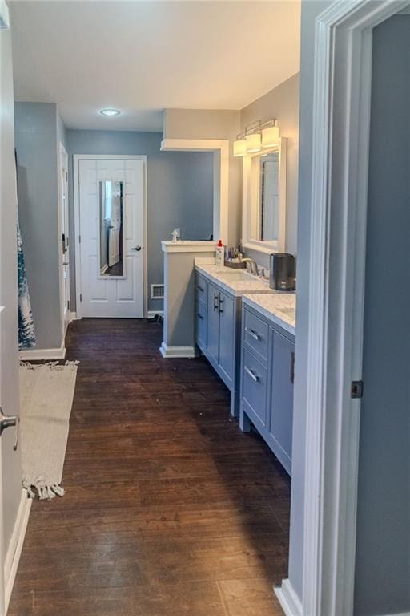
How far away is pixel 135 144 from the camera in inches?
286

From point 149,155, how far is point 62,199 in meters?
1.76

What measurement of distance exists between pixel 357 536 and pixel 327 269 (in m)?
0.83

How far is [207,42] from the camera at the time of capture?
11.1ft

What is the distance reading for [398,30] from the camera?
1.65m

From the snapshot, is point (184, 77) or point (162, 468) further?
point (184, 77)

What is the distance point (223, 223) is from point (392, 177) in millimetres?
3993

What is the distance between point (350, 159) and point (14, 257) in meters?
1.56

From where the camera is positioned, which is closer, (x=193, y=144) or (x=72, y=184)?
(x=193, y=144)

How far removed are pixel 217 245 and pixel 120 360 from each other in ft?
4.55

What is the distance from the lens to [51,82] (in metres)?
4.44

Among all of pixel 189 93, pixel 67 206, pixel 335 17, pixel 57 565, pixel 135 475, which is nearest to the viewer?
pixel 335 17

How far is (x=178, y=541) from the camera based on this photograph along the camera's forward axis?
2.49 meters

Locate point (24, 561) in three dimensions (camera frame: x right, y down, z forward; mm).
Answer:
(-707, 993, 2326)

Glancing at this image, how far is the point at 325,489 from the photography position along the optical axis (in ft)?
5.72

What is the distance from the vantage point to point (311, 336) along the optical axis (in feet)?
5.82

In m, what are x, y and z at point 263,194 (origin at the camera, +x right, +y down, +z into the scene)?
(0.49, -0.95, 4.99)

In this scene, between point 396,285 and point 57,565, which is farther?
point 57,565

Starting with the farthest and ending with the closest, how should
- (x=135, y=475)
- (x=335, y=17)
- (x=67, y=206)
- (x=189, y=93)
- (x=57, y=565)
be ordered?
(x=67, y=206) → (x=189, y=93) → (x=135, y=475) → (x=57, y=565) → (x=335, y=17)

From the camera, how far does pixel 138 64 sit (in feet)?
12.7

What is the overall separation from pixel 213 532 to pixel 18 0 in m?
2.58

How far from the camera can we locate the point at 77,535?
8.29 feet

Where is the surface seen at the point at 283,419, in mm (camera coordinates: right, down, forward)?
(383, 539, 2885)
